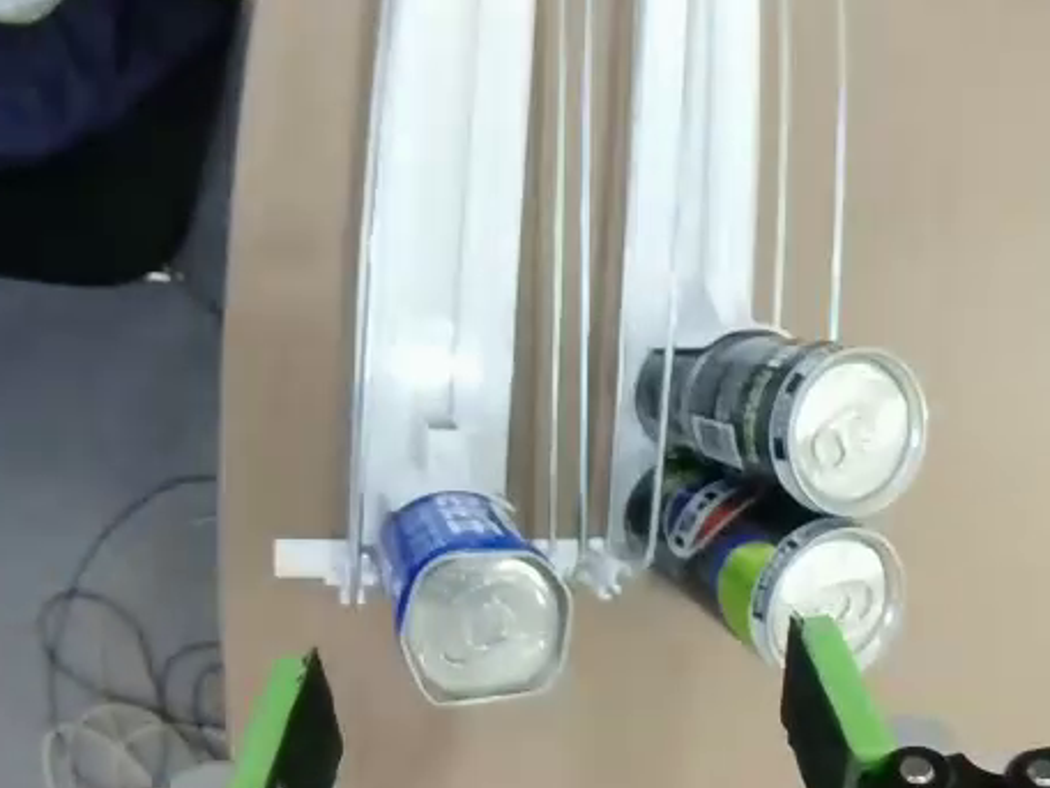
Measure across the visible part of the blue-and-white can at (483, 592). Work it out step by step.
Actual span ≈ 4.7 cm
Endpoints: (395, 615), (554, 574)
Apparent span = √((554 − 395)² + (615 − 574)²) = 164 px
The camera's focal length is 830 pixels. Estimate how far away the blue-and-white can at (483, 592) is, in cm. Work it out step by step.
Depth = focal length × actual span / apparent span = 830 × 4.7 / 164 = 23.8 cm
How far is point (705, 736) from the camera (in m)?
0.421
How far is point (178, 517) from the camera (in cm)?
123.2
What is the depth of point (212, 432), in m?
1.237
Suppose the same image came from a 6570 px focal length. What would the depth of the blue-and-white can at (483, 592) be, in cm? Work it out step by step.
Depth = focal length × actual span / apparent span = 6570 × 4.7 / 164 = 188.3 cm
